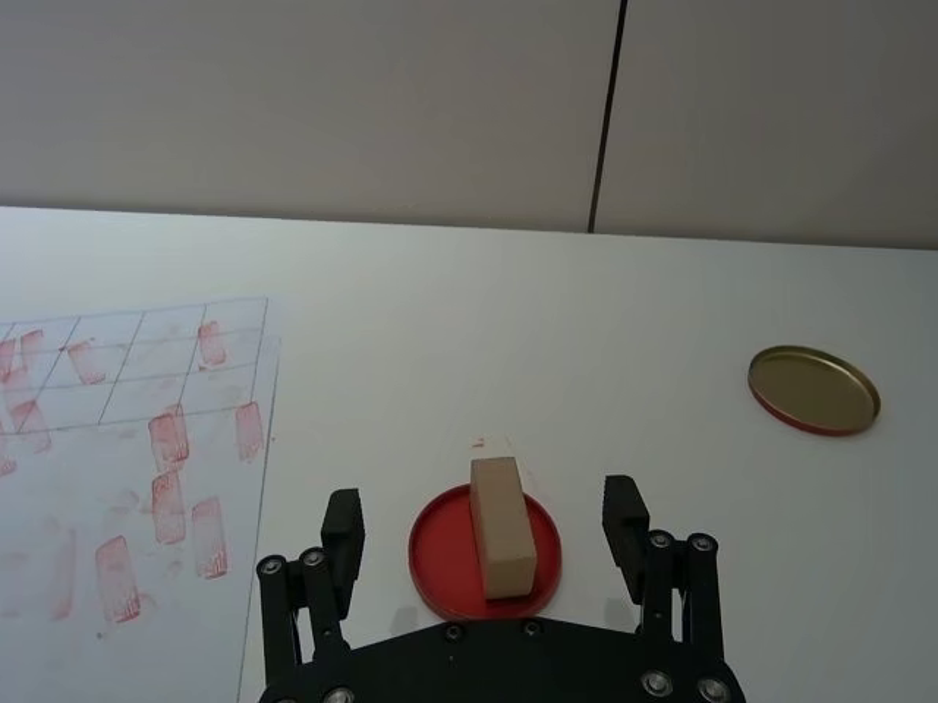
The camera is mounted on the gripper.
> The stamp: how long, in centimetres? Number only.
5.4
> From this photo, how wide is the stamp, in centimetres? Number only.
2.1
